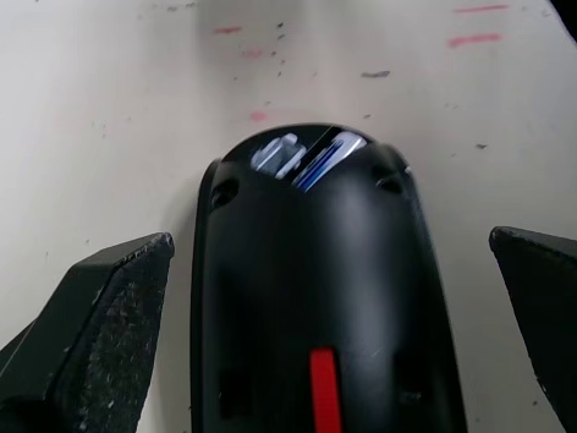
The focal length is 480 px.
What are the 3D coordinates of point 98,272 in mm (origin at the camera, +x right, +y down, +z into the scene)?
(-29, 8, 73)

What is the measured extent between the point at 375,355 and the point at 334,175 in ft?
0.158

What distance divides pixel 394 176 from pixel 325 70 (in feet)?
0.221

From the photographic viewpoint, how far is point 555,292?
7.8cm

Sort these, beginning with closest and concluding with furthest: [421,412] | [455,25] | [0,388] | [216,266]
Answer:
[0,388]
[421,412]
[216,266]
[455,25]

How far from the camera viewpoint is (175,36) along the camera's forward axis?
199 millimetres

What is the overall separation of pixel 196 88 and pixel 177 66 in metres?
0.016

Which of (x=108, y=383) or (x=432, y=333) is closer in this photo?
(x=108, y=383)

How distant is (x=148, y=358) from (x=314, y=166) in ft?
0.213

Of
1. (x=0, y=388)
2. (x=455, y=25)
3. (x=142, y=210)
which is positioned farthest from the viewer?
(x=455, y=25)

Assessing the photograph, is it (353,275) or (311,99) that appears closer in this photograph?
(353,275)

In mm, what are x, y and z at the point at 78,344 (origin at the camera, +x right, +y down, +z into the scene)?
(-27, 16, 61)

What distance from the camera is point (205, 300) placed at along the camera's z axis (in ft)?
0.382

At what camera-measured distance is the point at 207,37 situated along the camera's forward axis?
0.647 feet

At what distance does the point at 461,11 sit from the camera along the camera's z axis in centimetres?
19.5

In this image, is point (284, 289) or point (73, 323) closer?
point (73, 323)

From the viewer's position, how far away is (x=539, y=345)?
0.085m

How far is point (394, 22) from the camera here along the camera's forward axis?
0.194 meters

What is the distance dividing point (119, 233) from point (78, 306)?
0.083m

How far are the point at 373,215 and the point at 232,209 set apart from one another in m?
0.037

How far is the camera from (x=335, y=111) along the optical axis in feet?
0.552

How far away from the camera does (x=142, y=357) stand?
8.8 centimetres

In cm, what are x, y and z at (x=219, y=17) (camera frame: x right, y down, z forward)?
(-3.0, -8.6, 20.4)
